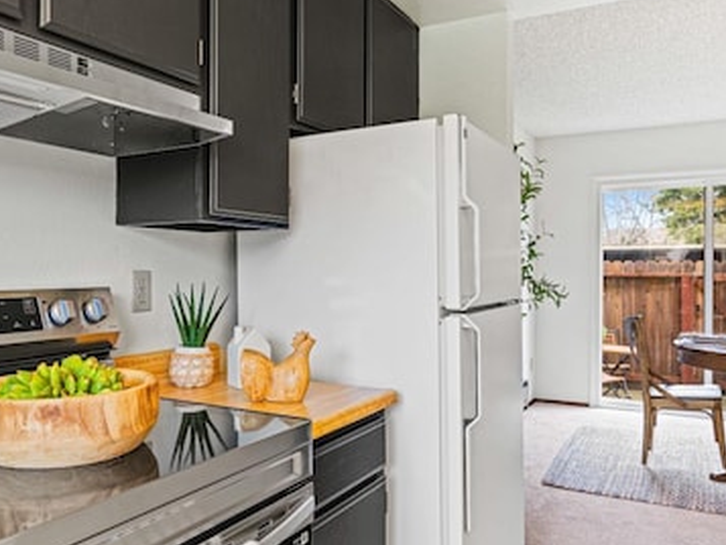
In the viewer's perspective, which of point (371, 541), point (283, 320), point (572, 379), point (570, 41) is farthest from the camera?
point (572, 379)

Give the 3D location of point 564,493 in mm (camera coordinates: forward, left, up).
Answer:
(3607, -1096, -1211)

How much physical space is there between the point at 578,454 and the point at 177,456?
3.77 meters

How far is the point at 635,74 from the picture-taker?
13.7 ft

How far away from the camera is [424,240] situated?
1.76m

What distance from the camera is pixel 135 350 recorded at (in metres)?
1.82

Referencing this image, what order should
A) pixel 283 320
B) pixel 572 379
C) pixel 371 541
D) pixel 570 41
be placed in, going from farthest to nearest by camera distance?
pixel 572 379 > pixel 570 41 > pixel 283 320 > pixel 371 541

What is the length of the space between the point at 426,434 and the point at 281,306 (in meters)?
0.58

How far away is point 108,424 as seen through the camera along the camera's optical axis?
3.45 feet

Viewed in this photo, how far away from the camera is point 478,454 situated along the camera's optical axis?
6.28 ft

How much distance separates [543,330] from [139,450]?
5.36 metres

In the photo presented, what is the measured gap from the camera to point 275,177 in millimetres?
1842

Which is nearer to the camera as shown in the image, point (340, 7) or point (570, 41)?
point (340, 7)

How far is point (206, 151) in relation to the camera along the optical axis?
5.36 feet

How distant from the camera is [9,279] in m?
1.48

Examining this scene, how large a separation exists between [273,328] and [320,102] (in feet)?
2.40

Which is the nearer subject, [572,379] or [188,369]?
[188,369]

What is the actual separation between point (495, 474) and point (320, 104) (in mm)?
1299

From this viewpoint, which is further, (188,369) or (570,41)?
(570,41)

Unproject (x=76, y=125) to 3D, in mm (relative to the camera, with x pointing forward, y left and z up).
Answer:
(1417, 630, 323)

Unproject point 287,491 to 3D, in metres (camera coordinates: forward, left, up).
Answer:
(1.30, 0.15, -0.44)

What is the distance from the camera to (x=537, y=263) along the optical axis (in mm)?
6122

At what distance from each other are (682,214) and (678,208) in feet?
0.20
